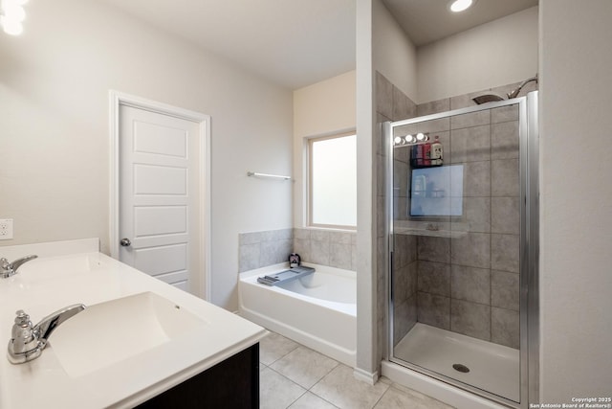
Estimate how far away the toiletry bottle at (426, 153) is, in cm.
215.8
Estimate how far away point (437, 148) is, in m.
2.15
